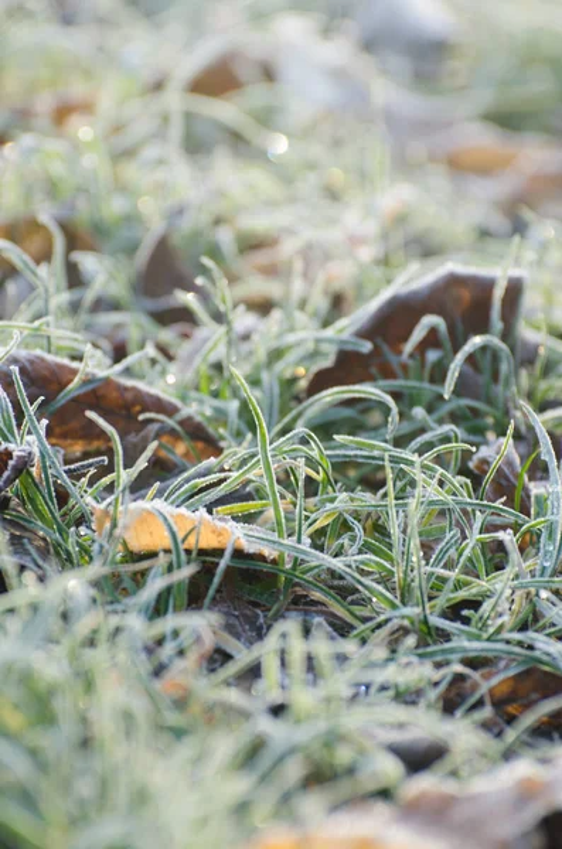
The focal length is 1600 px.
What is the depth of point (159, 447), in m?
0.419
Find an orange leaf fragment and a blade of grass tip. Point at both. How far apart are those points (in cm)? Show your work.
Orange leaf fragment: pixel (184, 522), depth ≈ 35.1 cm
Blade of grass tip: pixel (265, 459), depth ≈ 36.0 cm
Difference across the image ≈ 2.2 cm
Depth difference = 36.0 - 35.1 = 0.9 cm
Distance = sqrt(difference across the image^2 + depth difference^2) = sqrt(2.2^2 + 0.9^2) = 2.4 cm
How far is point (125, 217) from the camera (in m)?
0.606
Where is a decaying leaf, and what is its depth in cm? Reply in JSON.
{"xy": [411, 307], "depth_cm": 44.8}
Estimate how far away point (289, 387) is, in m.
0.459
